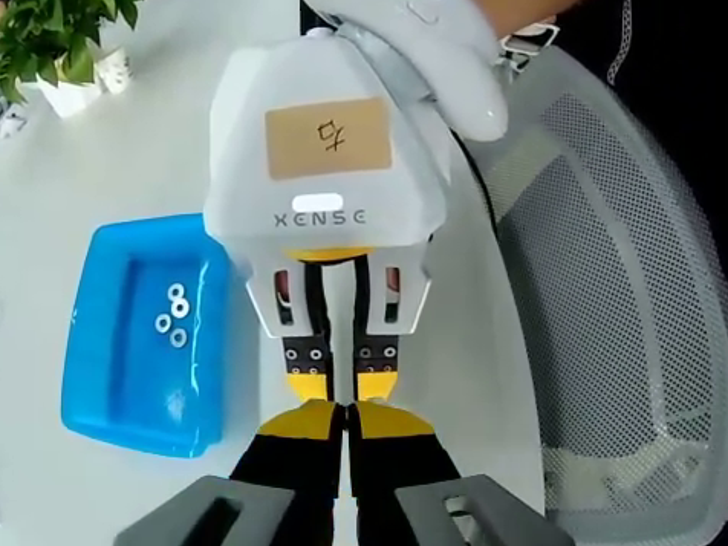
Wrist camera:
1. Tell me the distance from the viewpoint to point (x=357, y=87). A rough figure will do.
6 cm
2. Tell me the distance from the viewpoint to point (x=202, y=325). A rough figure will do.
18 cm
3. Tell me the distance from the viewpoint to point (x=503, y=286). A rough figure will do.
26 cm
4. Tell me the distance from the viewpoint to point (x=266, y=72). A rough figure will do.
6 cm
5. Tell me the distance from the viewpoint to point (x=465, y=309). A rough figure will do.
25 cm
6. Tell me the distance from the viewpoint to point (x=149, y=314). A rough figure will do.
22 cm
